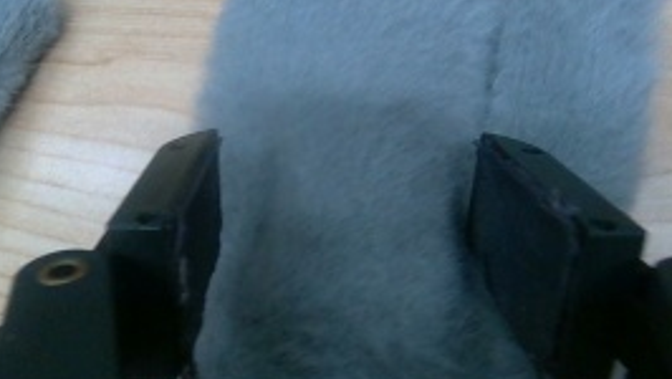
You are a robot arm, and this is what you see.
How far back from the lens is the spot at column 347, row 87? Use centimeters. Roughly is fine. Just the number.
12

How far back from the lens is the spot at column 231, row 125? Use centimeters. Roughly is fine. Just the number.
12

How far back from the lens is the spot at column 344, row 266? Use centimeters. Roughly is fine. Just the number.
10

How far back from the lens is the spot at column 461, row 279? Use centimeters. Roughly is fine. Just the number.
10

